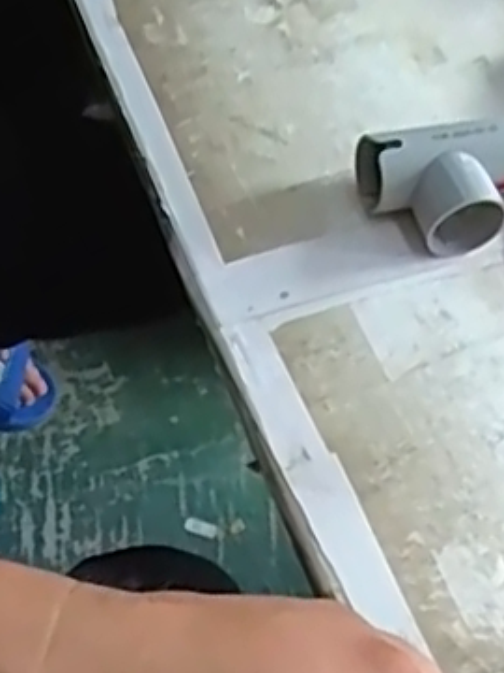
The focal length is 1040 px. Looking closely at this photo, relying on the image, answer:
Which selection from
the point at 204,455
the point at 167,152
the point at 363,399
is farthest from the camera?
the point at 204,455

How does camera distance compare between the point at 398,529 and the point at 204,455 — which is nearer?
the point at 398,529

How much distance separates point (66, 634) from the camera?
10.02 inches

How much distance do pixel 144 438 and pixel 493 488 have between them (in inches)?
35.29

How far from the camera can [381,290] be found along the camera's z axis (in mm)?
450

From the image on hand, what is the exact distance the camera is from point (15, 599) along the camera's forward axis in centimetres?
26.2

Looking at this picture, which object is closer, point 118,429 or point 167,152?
point 167,152

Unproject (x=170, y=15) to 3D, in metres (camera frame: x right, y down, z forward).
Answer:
(-0.042, -0.165, 0.540)

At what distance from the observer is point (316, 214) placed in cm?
47.3

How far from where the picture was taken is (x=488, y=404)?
1.382 ft

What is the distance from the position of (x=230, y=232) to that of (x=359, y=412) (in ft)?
0.336

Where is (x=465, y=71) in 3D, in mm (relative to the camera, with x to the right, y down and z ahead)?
(107, -133, 535)

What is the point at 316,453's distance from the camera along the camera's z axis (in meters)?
0.403

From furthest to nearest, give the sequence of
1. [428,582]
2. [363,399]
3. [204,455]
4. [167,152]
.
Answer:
1. [204,455]
2. [167,152]
3. [363,399]
4. [428,582]

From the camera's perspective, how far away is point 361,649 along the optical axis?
275mm

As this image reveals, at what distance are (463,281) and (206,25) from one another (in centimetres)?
19.5

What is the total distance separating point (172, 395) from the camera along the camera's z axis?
1284 mm

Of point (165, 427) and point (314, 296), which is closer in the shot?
point (314, 296)

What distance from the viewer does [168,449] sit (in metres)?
1.255

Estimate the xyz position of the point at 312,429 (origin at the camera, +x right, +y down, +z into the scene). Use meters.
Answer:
(0.024, 0.036, 0.408)

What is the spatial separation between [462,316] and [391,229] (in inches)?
2.12

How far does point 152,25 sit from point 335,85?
3.94 inches

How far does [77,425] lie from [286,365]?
0.879m
